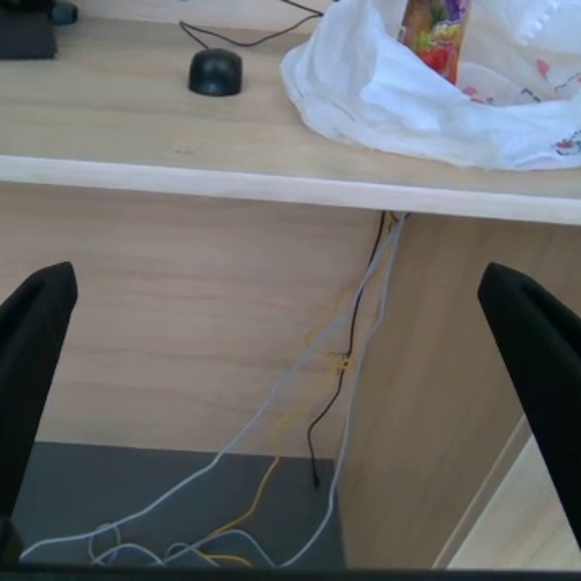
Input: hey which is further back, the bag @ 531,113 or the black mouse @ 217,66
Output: Looks like the black mouse.
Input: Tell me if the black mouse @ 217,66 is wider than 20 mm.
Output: Yes
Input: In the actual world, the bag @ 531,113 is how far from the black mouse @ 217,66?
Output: roughly 27.2 cm
